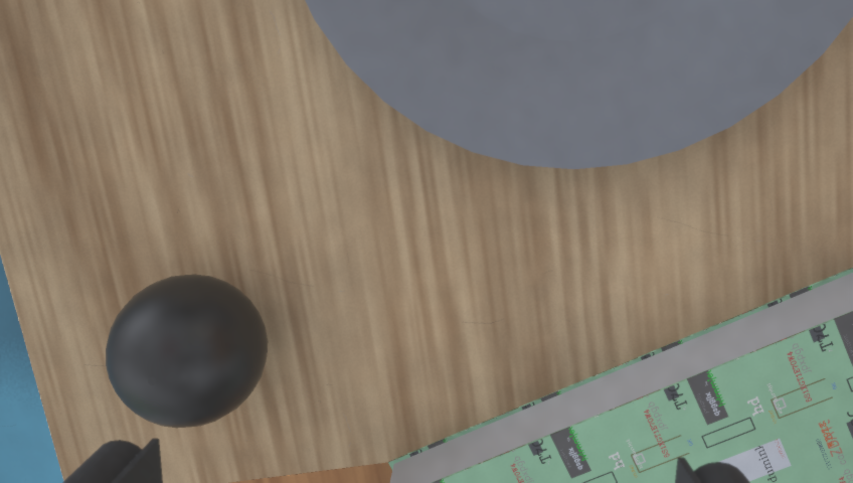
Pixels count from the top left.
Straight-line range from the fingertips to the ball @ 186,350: 4.3 inches.
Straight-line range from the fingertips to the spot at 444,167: 5.4 inches.
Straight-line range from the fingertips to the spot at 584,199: 5.6 inches.
